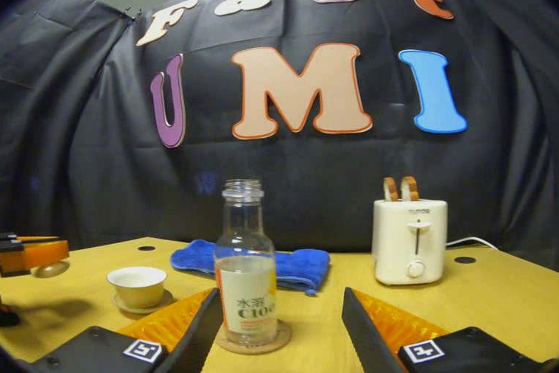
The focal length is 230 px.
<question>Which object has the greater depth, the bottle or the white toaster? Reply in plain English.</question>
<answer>Ranking the bottle and the white toaster by depth, the farther comes out as the white toaster.</answer>
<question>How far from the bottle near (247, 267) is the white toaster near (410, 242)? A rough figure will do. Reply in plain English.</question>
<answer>The estimated distance from the bottle to the white toaster is 0.28 meters.</answer>
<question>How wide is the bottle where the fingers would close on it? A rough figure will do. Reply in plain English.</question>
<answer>The bottle measures 0.06 meters across.</answer>
